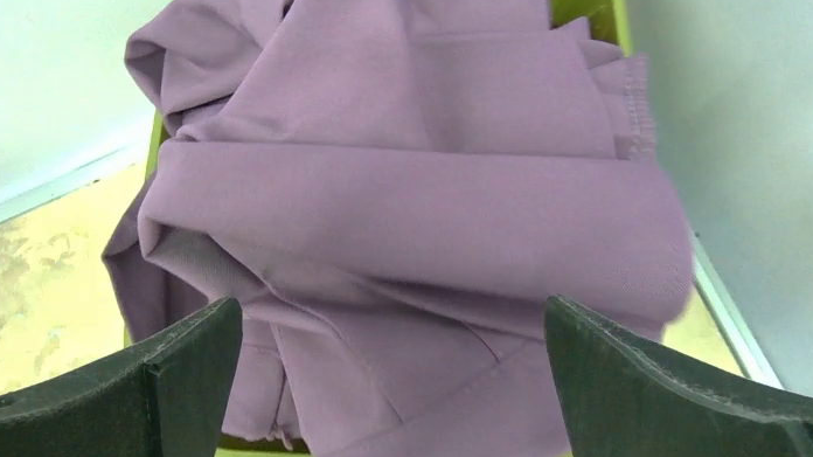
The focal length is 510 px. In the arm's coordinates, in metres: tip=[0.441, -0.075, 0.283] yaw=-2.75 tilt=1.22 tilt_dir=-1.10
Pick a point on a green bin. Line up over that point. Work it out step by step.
Green bin: pixel (582, 0)
Spot straight below the gripper: (415, 329)
Offset right in the picture ≈ 0.098 m
Offset up in the picture ≈ 0.234 m
Picture right, in the arm's axes = (cos(yaw), sin(yaw)) = (cos(-2.75), sin(-2.75)) = (-0.924, -0.382)
Picture up, in the arm's axes = (-sin(yaw), cos(yaw)) = (0.382, -0.924)
Move = offset right × picture right + offset up × picture up = 0.098 × (-0.924, -0.382) + 0.234 × (0.382, -0.924) = (-0.001, -0.254) m
New position = tip + move = (0.441, -0.075) + (-0.001, -0.254) = (0.440, -0.329) m
Length of the move = √((-0.001)² + (-0.254)²) = 0.254 m
Lined up to begin with (within 0.02 m)? 0.254 ≥ 0.02, so no
